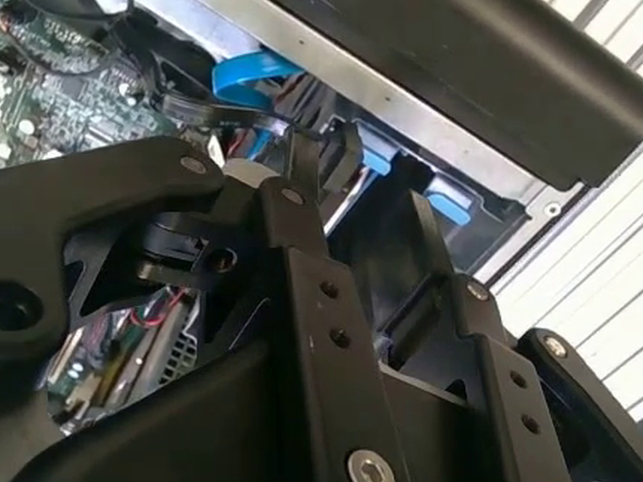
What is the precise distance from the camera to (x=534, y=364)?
0.383 feet

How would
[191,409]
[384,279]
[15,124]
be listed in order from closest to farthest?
[191,409] < [384,279] < [15,124]

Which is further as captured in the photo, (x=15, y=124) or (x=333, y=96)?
(x=15, y=124)

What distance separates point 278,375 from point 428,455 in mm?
25

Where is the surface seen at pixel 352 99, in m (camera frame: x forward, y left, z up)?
(0.162, -0.009, 0.039)

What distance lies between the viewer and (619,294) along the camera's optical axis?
396mm

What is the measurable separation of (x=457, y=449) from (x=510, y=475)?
1.2 centimetres

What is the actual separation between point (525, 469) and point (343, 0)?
0.379ft

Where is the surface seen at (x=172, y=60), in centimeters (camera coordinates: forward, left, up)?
(30.9, 7.9, 9.5)

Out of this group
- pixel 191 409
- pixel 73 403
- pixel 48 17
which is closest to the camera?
pixel 191 409

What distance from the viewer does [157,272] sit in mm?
115

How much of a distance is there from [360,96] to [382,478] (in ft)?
0.374

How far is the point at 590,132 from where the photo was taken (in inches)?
6.38

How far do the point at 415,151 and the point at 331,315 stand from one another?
0.346ft

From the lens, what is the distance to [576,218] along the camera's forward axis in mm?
366

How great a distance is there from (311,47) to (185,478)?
119 mm

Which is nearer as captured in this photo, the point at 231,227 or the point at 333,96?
the point at 231,227

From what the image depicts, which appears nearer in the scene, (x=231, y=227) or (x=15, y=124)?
(x=231, y=227)

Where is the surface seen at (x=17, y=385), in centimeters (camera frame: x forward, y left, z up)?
(7.0, 3.6, -1.7)

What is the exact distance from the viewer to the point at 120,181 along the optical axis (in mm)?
100

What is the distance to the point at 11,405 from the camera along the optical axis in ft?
0.235

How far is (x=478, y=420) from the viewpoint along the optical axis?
3.67 inches

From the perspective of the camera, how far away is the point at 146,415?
71 millimetres
